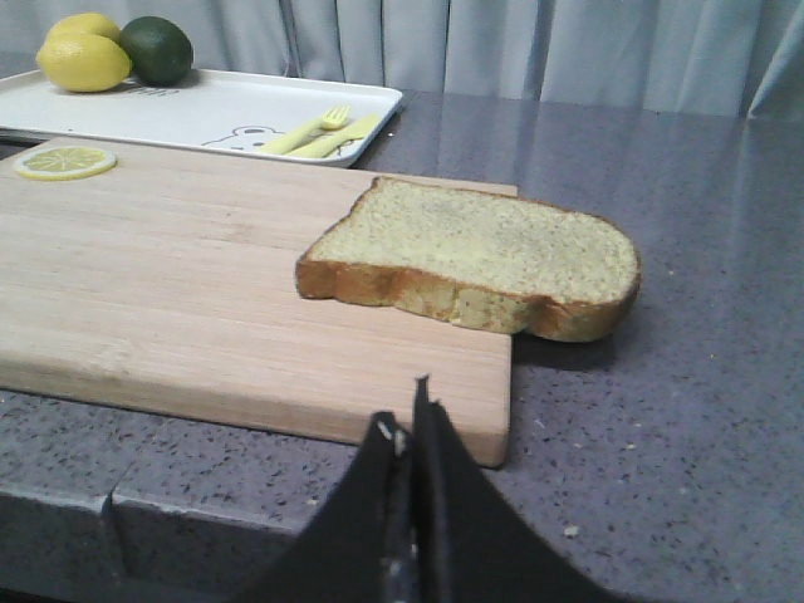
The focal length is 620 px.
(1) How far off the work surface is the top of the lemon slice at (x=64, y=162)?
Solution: 2.0 centimeters
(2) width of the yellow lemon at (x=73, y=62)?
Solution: 5.3 centimeters
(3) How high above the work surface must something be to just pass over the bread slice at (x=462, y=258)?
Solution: 3.5 centimeters
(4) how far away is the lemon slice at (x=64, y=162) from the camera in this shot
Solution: 39.3 centimeters
